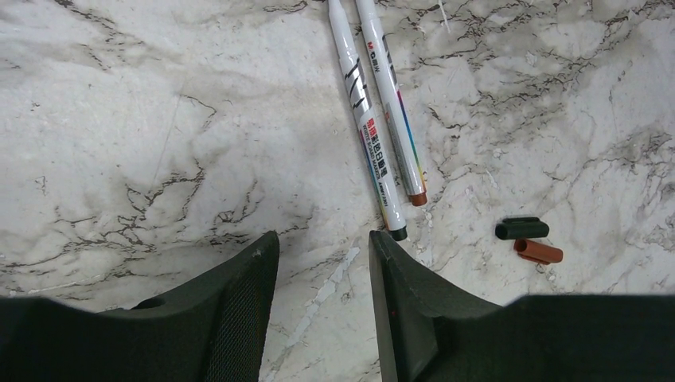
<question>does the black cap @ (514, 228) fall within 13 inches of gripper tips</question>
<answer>Yes</answer>
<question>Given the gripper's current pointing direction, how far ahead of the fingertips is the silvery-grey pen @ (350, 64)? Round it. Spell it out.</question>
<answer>Three inches</answer>
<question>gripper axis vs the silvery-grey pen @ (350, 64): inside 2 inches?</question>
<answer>Yes</answer>
